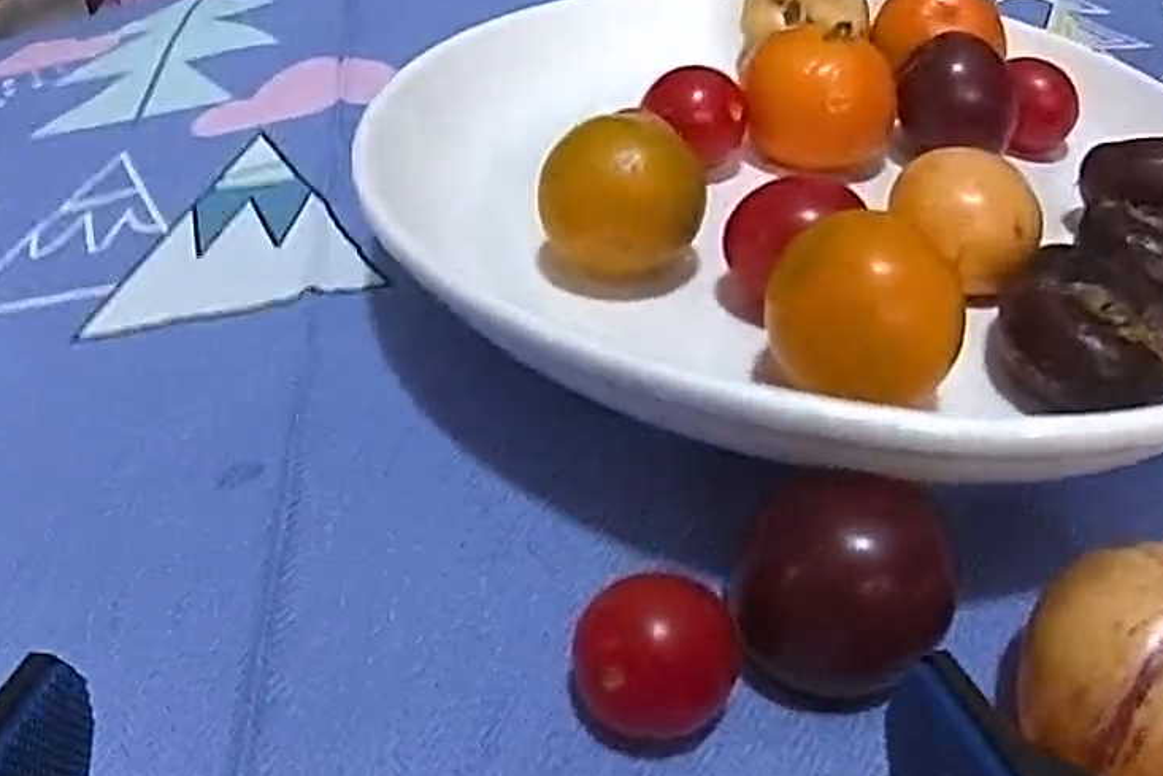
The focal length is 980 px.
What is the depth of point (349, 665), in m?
0.170
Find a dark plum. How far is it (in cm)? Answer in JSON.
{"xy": [844, 586], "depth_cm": 14.3}
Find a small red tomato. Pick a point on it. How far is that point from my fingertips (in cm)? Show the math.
Where the fingertips would meet: at (483, 648), depth ≈ 13.1 cm
Small red tomato: at (656, 654), depth ≈ 14.1 cm
Forward = object depth − fingertip depth = 14.1 − 13.1 = 1.0 cm
Right of the fingertips ≈ 2.6 cm
Down from the fingertips ≈ 0.4 cm
Total distance = √(forward² + right² + down²) = √(1.0² + 2.6² + 0.4²) = 2.8 cm
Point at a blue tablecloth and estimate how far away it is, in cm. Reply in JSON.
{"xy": [186, 460], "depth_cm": 21.6}
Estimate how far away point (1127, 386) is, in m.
0.160
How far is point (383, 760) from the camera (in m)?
0.156
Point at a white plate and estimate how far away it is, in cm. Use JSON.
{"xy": [472, 142], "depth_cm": 26.9}
